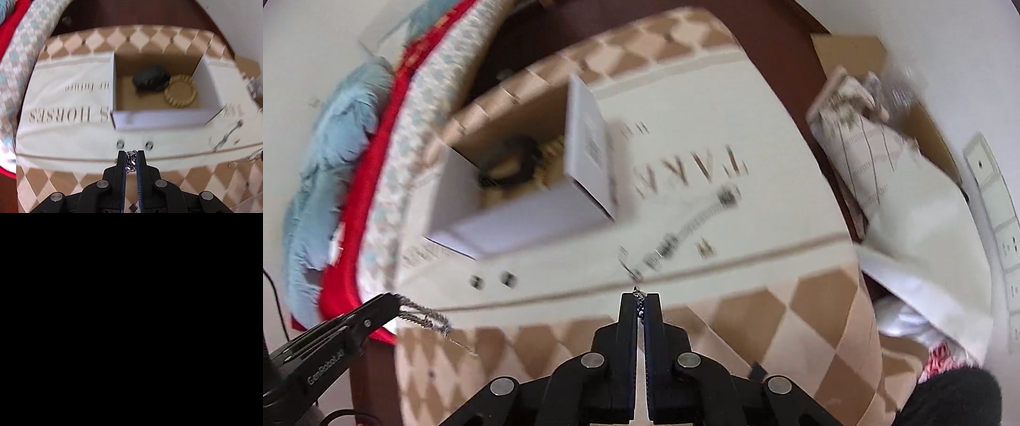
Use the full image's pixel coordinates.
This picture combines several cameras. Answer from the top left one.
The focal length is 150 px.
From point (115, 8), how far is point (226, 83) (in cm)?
140.5

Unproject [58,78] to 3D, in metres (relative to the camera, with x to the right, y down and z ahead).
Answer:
(-0.169, -0.067, 0.314)

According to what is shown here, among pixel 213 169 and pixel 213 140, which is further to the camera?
pixel 213 140

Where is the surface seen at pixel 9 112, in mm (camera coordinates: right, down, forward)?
(-328, 9, 306)

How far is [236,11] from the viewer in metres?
0.772

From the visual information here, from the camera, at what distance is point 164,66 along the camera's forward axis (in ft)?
0.954

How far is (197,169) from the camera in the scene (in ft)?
0.762

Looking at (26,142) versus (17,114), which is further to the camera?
(17,114)

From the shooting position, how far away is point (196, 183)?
0.725 feet

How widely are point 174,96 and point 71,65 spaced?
245 millimetres

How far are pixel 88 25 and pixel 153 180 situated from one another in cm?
135.5

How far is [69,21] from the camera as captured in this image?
3.730 feet

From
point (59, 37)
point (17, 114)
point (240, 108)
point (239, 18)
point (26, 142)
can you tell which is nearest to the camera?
point (26, 142)

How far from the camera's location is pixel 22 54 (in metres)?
0.364

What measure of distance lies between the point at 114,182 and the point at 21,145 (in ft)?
0.913

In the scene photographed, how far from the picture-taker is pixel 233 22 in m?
0.852

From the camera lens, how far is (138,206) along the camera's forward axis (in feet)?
0.667
